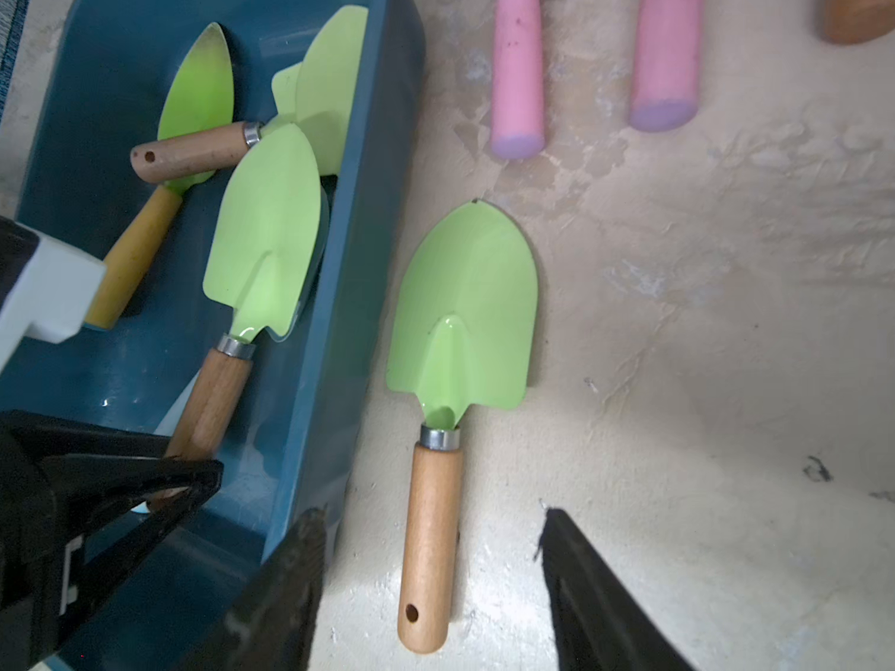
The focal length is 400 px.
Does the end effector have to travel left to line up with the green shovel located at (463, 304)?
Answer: No
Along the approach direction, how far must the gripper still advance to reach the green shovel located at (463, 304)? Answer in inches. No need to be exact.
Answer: It's 4 in.
